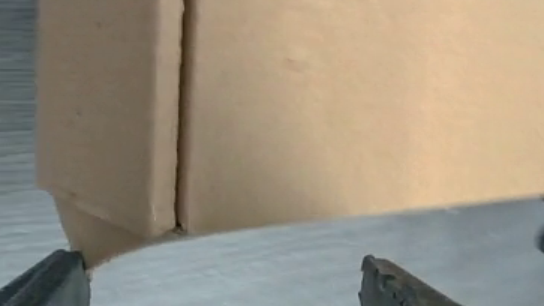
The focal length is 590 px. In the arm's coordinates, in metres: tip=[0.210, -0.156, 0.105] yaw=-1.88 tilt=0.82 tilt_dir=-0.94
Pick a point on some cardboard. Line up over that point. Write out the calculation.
Cardboard: pixel (300, 24)
Spot straight below the gripper: (104, 196)
Error right in the image ~ 0.020 m
Error up in the image ~ 0.059 m
Image right, in the arm's axes = (cos(yaw), sin(yaw)) = (cos(-1.88), sin(-1.88)) = (-0.304, -0.953)
Image up, in the arm's axes = (-sin(yaw), cos(yaw)) = (0.953, -0.304)
Move = error right * image right + error up * image up = 0.020 * (-0.304, -0.953) + 0.059 * (0.953, -0.304) = (0.050, -0.037) m
Goal = tip + move = (0.210, -0.156) + (0.050, -0.037) = (0.260, -0.193) m
Length of the move = sqrt(0.050**2 + (-0.037)**2) = 0.062 m
Lined up already (within 0.02 m)? 0.062 >= 0.02, so no
